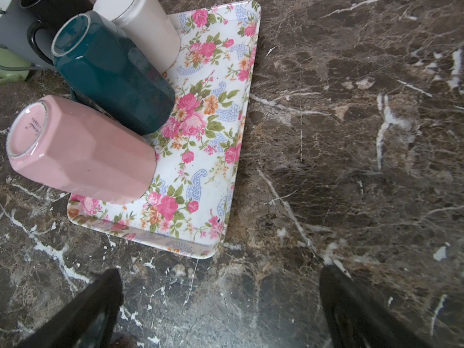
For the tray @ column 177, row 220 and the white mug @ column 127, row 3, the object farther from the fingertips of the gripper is the white mug.
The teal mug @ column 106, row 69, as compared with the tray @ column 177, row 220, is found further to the left in the image.
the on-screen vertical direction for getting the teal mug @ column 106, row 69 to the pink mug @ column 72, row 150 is down
